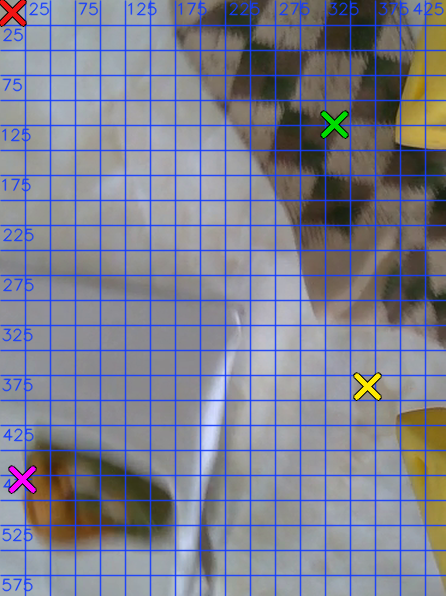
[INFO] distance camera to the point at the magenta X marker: 247 mm
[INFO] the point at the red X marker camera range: 228 mm
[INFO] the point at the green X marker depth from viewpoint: 197 mm
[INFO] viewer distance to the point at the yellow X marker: 254 mm
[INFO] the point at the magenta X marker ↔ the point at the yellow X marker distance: 186 mm
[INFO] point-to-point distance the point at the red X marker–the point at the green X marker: 166 mm
